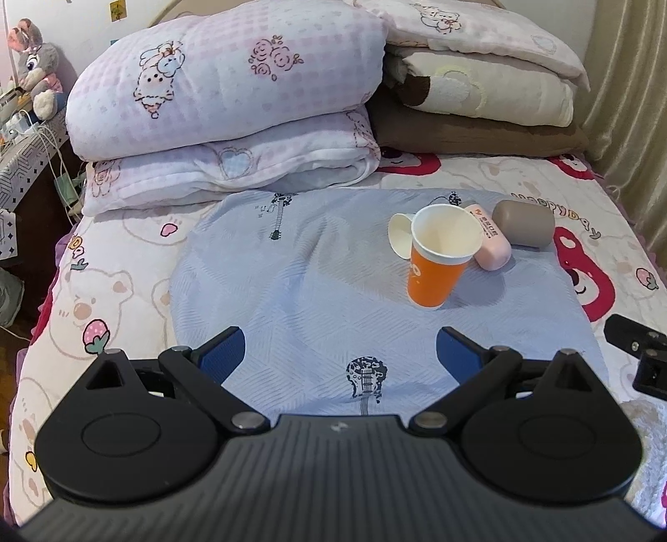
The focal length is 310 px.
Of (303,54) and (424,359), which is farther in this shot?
(303,54)

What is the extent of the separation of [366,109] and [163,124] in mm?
441

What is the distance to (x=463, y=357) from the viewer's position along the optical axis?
10.9cm

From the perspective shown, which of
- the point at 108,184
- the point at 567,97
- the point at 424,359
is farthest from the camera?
the point at 567,97

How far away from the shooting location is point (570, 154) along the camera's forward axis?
2.244 ft

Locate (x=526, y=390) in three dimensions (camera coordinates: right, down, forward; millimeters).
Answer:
(60, 42, 79)

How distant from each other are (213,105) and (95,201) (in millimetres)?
335

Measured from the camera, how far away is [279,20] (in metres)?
0.398

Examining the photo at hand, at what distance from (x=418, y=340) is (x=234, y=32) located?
55.6cm

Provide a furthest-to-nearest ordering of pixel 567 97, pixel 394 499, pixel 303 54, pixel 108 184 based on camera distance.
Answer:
pixel 567 97 > pixel 108 184 > pixel 303 54 > pixel 394 499

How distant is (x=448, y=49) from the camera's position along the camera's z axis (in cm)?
52.7

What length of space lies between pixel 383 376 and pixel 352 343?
6.1cm

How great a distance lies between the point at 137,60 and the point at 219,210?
344mm

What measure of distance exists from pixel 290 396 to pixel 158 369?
0.962 feet

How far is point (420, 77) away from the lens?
536 mm

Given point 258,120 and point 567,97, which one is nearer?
point 258,120

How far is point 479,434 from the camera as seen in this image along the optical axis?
0.052 metres

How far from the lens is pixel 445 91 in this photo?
1.814 feet

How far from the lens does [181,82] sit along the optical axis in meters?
0.404

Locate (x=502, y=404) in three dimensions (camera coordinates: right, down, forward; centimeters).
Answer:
(4.0, 3.5, 6.1)

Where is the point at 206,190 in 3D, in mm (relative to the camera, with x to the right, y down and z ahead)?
(-258, -133, 562)

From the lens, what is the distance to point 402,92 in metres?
0.594
